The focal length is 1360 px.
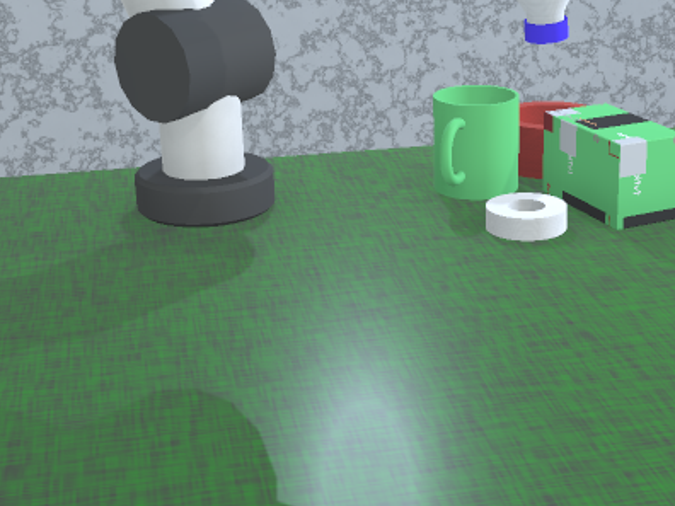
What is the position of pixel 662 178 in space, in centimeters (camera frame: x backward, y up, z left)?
(-111.0, 6.2, -26.8)

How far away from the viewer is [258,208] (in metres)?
1.17

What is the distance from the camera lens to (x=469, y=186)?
1.19 meters

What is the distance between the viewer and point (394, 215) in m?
1.16

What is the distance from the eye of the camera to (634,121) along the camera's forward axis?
1.15 m

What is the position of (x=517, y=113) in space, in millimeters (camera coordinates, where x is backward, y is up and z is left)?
(-1191, 123, -158)

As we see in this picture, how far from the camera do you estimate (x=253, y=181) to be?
1.16 metres

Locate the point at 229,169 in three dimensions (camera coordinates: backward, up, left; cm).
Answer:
(-116.5, 7.1, 9.1)

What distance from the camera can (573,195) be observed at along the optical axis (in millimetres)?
1163

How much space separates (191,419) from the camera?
0.82m

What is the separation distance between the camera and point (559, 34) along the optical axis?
3.001 ft

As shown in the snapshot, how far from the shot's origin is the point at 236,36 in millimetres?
1131
